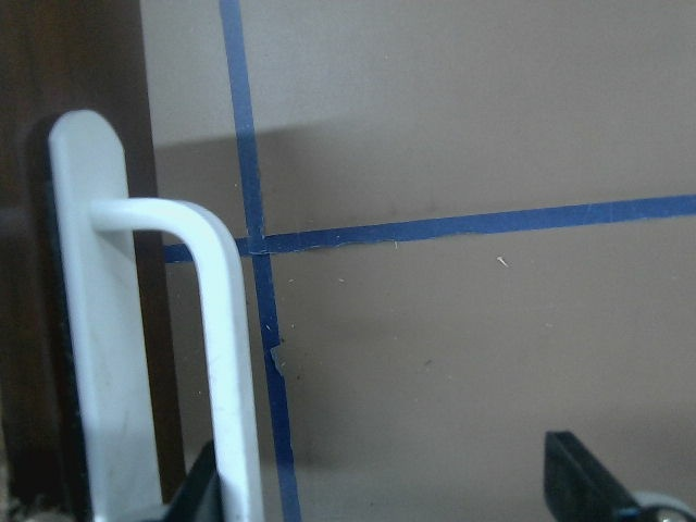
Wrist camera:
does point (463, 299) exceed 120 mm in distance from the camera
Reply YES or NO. YES
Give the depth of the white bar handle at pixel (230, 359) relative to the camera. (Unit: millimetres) 123 mm
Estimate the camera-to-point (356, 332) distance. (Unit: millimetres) 263 mm
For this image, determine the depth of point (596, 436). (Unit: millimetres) 250 mm
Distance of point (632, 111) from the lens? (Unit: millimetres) 234 mm
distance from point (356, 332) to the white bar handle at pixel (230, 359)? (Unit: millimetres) 144 mm
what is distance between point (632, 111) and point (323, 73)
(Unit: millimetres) 149 mm
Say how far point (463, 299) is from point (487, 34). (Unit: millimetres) 129 mm
